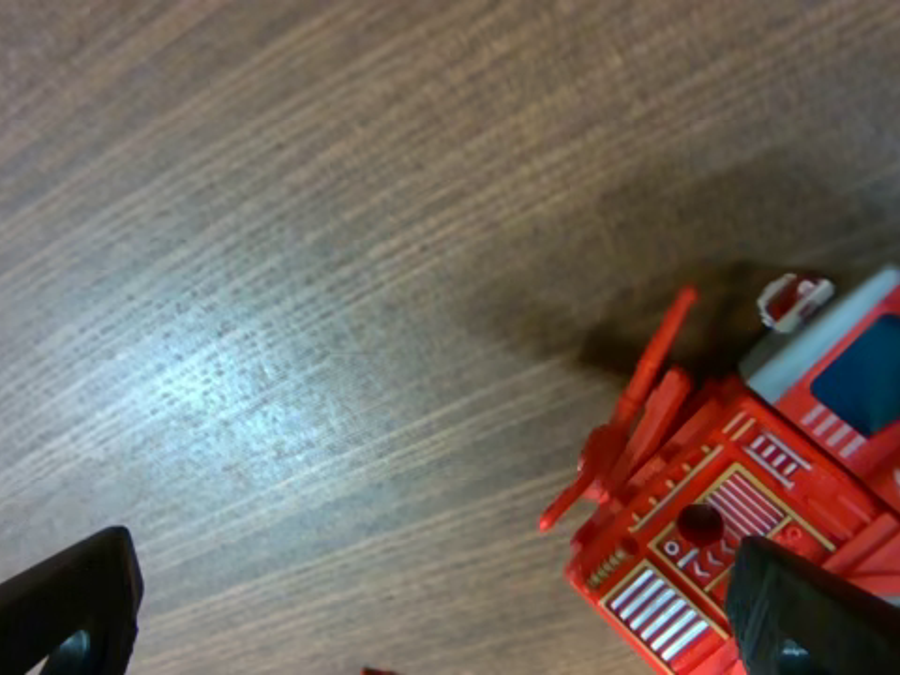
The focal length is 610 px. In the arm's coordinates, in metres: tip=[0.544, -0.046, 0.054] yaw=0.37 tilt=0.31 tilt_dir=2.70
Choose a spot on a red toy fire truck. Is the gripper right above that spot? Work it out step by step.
Red toy fire truck: pixel (859, 450)
Spot straight below the gripper: (499, 423)
Offset right in the image: about 0.069 m
Offset up in the image: about 0.011 m (measured in the arm's xy plane; from this camera angle, the point appears below the landing spot)
Image right, in the arm's axes = (cos(yaw), sin(yaw)) = (cos(0.37), sin(0.37)) = (0.932, 0.362)
Image up, in the arm's axes = (-sin(yaw), cos(yaw)) = (-0.362, 0.932)
Move = offset right * image right + offset up * image up = 0.069 * (0.932, 0.362) + 0.011 * (-0.362, 0.932) = (0.060, 0.035) m
Target = tip + move = (0.544, -0.046) + (0.060, 0.035) = (0.604, -0.011) m
Distance to move = sqrt(0.060^2 + 0.035^2) = 0.069 m
Lined up (within 0.02 m)? 0.069 >= 0.02, so no
